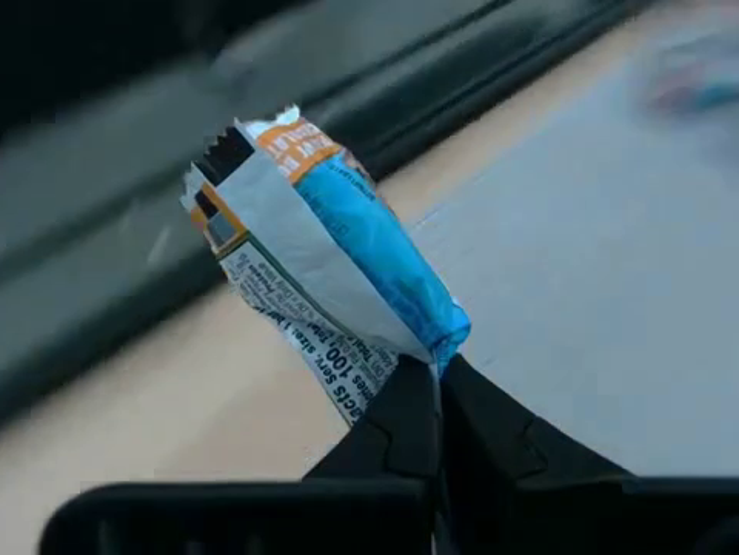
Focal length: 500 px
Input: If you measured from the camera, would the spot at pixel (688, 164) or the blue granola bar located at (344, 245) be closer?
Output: blue granola bar located at (344, 245)
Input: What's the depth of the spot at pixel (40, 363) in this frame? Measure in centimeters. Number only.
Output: 24.6
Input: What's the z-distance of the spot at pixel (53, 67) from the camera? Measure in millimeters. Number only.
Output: 387
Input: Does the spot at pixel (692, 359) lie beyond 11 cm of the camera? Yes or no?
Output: yes
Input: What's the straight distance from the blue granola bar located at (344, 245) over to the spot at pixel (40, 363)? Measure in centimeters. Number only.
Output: 22.0
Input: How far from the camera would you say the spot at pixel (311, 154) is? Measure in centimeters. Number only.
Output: 10.4
